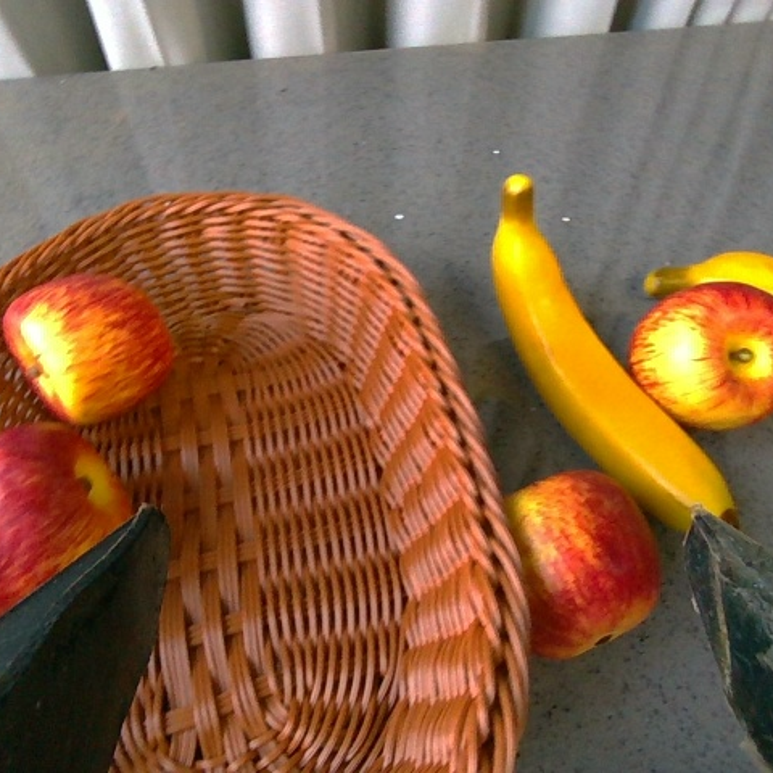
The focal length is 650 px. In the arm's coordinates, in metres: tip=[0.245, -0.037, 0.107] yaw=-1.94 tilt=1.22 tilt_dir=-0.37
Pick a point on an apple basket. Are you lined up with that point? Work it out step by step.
Apple basket: pixel (342, 628)
Going straight down, the gripper lands at: (377, 757)
Error right in the picture ≈ -0.014 m
Error up in the picture ≈ 0.047 m
Picture right, in the arm's axes = (cos(yaw), sin(yaw)) = (cos(-1.94), sin(-1.94)) = (-0.361, -0.933)
Picture up, in the arm's axes = (-sin(yaw), cos(yaw)) = (0.933, -0.361)
Move = error right · picture right + error up · picture up = -0.014 · (-0.361, -0.933) + 0.047 · (0.933, -0.361) = (0.049, -0.004) m
Target = tip + move = (0.245, -0.037) + (0.049, -0.004) = (0.294, -0.041) m
Distance to move = √(0.049² + (-0.004)²) = 0.049 m
Lined up (within 0.02 m)? 0.049 ≥ 0.02, so no
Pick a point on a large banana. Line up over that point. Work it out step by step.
Large banana: pixel (585, 387)
Going straight down, the gripper lands at: (377, 757)
Error right in the picture ≈ 0.101 m
Error up in the picture ≈ 0.156 m
Picture right, in the arm's axes = (cos(yaw), sin(yaw)) = (cos(-1.94), sin(-1.94)) = (-0.361, -0.933)
Picture up, in the arm's axes = (-sin(yaw), cos(yaw)) = (0.933, -0.361)
Move = error right · picture right + error up · picture up = 0.101 · (-0.361, -0.933) + 0.156 · (0.933, -0.361) = (0.109, -0.151) m
Target = tip + move = (0.245, -0.037) + (0.109, -0.151) = (0.354, -0.188) m
Distance to move = √(0.109² + (-0.151)²) = 0.186 m
Lined up before moving (within 0.02 m)? 0.186 ≥ 0.02, so no
